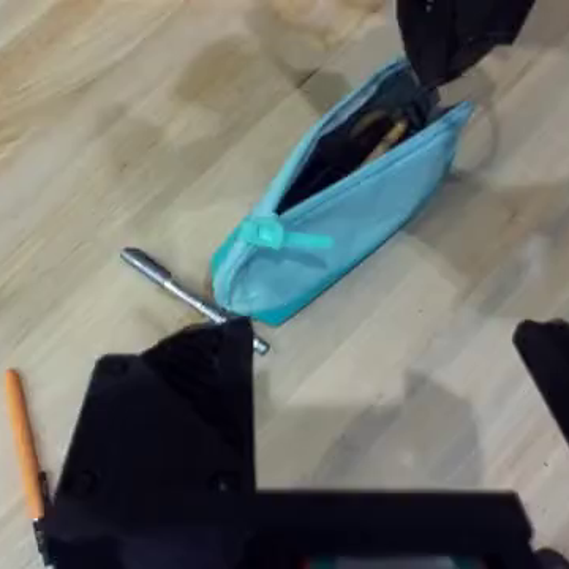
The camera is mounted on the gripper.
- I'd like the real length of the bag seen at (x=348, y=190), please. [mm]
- approx. 230mm
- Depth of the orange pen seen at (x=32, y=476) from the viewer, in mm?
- approx. 423mm
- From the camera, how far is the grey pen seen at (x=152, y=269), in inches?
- approx. 17.9in
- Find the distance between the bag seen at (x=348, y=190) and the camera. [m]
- approx. 0.371m
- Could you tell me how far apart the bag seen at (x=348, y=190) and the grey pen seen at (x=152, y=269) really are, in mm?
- approx. 171mm
